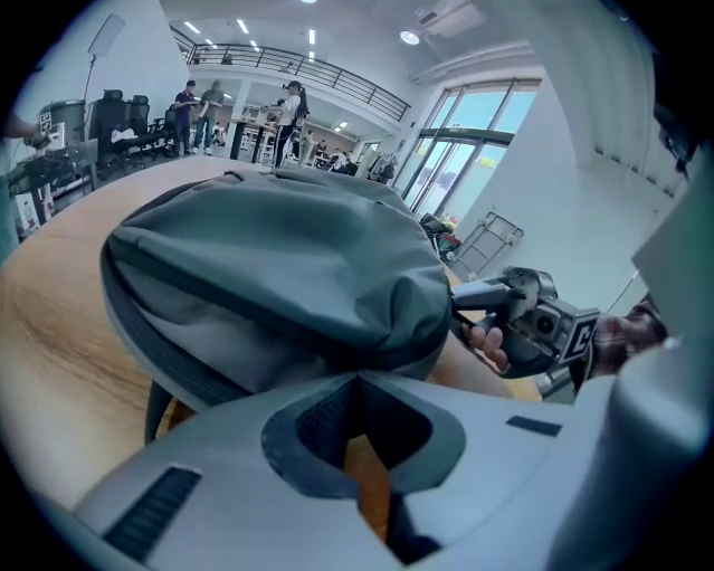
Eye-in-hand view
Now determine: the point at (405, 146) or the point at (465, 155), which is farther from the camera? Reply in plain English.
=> Of the point at (405, 146) and the point at (465, 155), the more remote from the camera is the point at (405, 146).
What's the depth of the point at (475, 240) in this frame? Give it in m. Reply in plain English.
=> The estimated depth of the point at (475, 240) from the camera is 2.19 m.
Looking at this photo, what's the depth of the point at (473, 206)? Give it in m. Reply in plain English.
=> In this image, the depth of the point at (473, 206) is roughly 2.34 m.
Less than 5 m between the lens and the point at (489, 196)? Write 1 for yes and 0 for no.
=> 1
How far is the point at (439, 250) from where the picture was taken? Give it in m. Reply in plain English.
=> In camera coordinates, the point at (439, 250) has a depth of 2.46 m.
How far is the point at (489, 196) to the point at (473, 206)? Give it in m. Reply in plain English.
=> The distance separating the point at (489, 196) and the point at (473, 206) is roughly 0.32 m.
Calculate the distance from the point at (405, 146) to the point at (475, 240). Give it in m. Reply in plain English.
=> A string stretched from the point at (405, 146) to the point at (475, 240) would measure 4.06 m.
